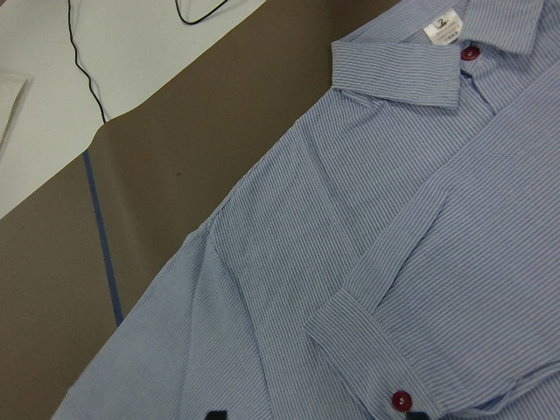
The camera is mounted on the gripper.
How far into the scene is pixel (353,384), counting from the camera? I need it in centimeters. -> About 29.1 centimeters
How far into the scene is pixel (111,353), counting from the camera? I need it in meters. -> About 0.405 meters
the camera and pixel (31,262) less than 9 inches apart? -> No
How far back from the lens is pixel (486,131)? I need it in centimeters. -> About 28.8 centimeters
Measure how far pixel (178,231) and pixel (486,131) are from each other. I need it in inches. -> About 11.3 inches
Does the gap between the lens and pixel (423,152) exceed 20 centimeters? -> Yes
